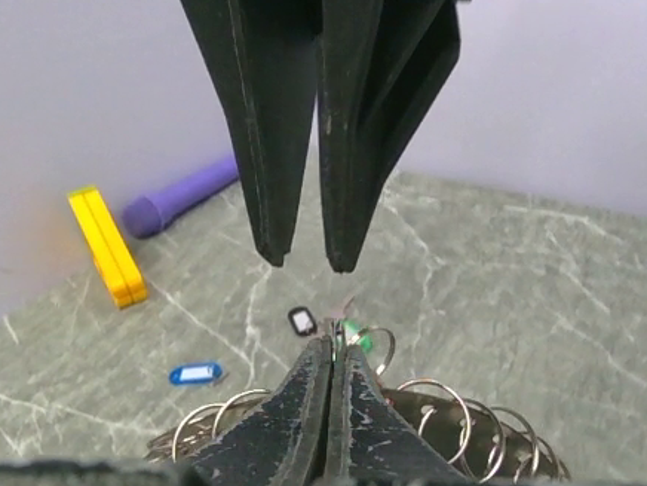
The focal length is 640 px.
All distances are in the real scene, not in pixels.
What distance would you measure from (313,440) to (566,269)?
2.023 feet

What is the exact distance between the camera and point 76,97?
2.430 feet

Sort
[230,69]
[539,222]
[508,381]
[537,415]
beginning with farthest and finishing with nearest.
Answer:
[539,222], [508,381], [537,415], [230,69]

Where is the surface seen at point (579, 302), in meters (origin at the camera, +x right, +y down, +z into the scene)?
(0.248, 0.058, 0.602)

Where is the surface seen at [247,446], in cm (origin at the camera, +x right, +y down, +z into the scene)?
(-1.0, 2.7, 8.6)

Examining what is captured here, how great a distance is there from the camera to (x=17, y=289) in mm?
729

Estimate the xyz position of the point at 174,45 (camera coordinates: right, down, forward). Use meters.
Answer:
(-0.184, -0.245, 0.828)

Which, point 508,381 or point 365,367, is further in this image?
point 508,381

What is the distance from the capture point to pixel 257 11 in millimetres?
163

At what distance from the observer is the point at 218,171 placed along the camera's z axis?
2.994 feet

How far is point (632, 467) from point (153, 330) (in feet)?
1.498

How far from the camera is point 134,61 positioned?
31.09 inches

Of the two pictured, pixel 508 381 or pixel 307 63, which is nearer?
pixel 307 63

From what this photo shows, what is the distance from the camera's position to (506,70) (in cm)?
76.6

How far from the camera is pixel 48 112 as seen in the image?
0.717 metres

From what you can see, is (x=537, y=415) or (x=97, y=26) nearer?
(x=537, y=415)

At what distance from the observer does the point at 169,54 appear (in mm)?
825

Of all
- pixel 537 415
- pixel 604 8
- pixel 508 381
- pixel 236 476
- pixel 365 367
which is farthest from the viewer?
pixel 604 8

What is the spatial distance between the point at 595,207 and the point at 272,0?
71.1cm

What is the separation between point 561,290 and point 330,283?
23.8cm

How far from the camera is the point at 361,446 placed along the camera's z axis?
85 millimetres

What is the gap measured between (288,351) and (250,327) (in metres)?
0.060

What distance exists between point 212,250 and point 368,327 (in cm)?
25.5
